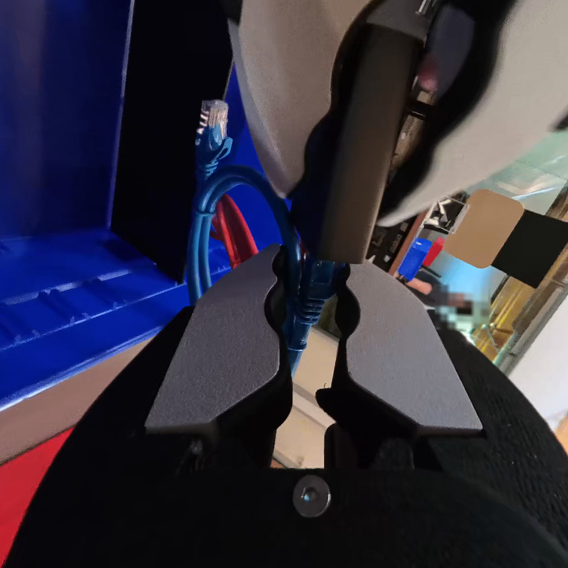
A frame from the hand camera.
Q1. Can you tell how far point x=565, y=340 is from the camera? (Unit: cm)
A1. 309.5 cm

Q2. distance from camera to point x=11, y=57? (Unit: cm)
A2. 16.4 cm

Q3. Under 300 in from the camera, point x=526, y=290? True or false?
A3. true

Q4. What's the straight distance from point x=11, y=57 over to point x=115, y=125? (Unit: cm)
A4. 6.0 cm

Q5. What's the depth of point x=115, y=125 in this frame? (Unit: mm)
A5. 220 mm

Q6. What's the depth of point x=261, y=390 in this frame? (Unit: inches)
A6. 2.8 in

